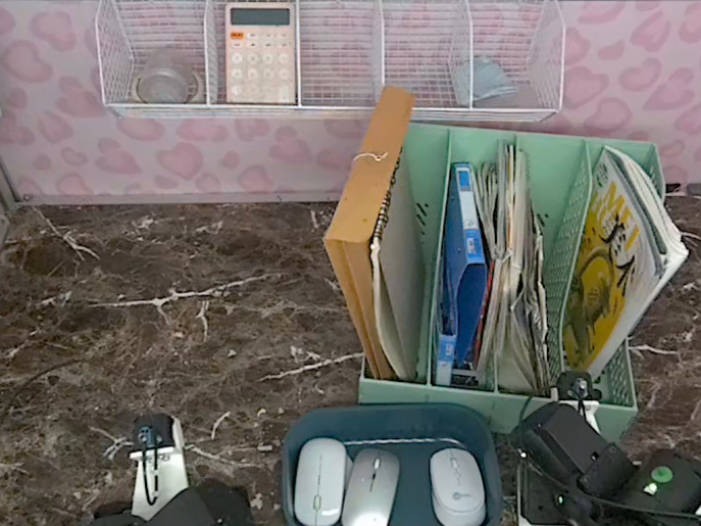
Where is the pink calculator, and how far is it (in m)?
(260, 51), 0.959 m
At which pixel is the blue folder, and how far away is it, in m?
(463, 279), 0.869 m
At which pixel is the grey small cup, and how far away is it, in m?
(490, 81), 1.022 m
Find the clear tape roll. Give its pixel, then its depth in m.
(156, 85), 0.986 m
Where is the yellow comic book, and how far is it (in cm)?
(632, 244), 85.4 cm
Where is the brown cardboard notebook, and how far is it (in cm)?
(349, 248), 74.3 cm
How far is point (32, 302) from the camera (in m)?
1.11
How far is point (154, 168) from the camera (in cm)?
123.0
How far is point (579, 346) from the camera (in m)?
1.00
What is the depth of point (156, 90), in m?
0.98
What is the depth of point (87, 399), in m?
1.00
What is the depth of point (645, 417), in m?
0.98
